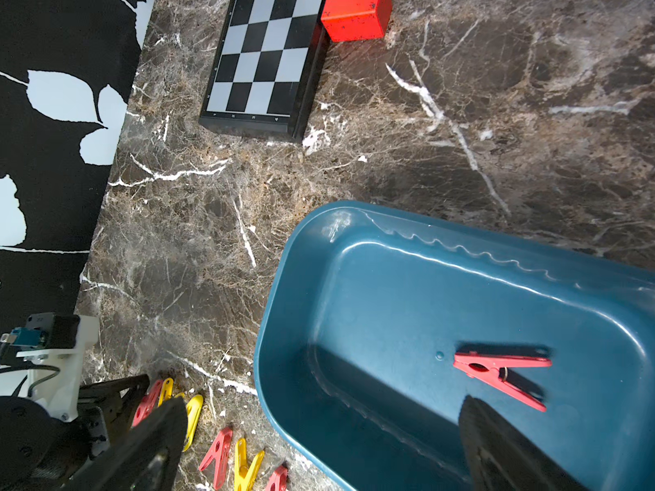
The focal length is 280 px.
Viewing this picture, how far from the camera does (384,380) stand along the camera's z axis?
8.96 inches

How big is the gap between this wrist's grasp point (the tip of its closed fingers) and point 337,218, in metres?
0.137

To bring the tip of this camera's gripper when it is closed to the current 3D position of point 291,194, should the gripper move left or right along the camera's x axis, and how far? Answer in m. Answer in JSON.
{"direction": "left", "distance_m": 0.038}

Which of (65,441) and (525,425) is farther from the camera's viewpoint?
(65,441)

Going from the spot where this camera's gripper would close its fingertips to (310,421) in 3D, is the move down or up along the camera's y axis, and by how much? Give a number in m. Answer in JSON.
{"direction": "down", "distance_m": 0.075}

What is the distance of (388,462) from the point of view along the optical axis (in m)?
0.195

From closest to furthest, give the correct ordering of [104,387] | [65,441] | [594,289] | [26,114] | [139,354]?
[594,289], [65,441], [104,387], [139,354], [26,114]

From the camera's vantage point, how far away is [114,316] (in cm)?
41.4

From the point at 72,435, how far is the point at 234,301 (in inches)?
6.89

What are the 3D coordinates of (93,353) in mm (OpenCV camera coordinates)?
(-376, 161, 427)

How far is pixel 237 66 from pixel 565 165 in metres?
0.326

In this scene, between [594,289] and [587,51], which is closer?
[594,289]

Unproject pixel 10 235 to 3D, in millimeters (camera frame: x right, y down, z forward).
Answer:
(-518, -15, 435)

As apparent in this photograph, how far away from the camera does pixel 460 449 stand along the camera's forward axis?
19.9cm

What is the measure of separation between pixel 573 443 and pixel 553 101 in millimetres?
215

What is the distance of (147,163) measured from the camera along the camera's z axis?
42.6cm

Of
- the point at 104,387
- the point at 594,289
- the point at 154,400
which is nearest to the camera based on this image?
the point at 594,289

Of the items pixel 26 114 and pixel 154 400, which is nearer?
pixel 154 400

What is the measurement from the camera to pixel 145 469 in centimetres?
7.2

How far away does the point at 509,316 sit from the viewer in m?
0.197

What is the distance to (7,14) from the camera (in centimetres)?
39.1

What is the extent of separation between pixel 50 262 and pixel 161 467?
1.989 ft

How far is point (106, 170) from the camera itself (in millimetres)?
522

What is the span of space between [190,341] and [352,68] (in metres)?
0.343

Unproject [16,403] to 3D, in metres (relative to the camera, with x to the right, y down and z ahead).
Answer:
(-0.212, 0.100, 0.179)

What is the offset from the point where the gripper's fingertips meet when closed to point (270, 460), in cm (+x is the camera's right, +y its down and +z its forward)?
(-5.5, 14.7, 17.4)

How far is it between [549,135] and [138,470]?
280 mm
